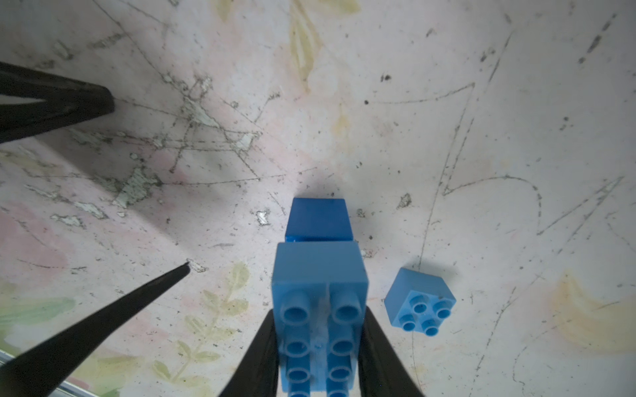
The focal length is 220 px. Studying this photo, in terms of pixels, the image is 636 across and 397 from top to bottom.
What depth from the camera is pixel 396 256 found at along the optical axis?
15.3 cm

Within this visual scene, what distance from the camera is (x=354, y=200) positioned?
0.449ft

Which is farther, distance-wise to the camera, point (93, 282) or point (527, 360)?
point (527, 360)

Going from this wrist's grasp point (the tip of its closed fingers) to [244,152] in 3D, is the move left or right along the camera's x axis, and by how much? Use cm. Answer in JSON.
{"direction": "left", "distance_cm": 4.0}

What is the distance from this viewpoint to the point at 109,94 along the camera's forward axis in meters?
0.110

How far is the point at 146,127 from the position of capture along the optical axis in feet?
0.398

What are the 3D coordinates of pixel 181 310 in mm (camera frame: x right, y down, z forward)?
(-105, 85, 175)

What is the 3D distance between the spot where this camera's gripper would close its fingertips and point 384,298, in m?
0.093

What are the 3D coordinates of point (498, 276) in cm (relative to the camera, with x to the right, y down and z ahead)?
(13.0, 5.4, 15.8)

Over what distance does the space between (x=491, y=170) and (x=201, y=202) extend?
6.81 inches

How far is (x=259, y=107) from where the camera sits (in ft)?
0.382

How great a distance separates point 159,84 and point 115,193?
0.072m

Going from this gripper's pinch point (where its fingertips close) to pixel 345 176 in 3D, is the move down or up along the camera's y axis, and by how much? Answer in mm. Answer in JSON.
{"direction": "up", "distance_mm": 60}

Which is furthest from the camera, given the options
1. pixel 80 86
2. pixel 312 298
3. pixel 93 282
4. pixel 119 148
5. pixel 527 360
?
pixel 527 360

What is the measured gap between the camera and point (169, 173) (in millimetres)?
131

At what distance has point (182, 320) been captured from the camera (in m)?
0.179

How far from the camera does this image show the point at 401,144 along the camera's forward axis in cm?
12.3

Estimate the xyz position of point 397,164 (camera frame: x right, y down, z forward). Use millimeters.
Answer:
(47, -16, 127)

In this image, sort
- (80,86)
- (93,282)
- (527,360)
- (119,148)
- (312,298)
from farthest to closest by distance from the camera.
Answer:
(527,360), (93,282), (119,148), (80,86), (312,298)

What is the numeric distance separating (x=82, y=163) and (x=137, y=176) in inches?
1.23

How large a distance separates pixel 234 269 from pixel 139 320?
98mm

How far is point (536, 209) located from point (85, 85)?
250mm

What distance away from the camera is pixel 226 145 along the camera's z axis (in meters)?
0.125

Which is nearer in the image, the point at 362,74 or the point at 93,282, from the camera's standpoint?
the point at 362,74

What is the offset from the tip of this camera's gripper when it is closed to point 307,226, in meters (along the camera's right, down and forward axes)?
(-0.005, -0.036, 0.014)

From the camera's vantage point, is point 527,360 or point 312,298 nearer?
point 312,298

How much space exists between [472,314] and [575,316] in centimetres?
7.9
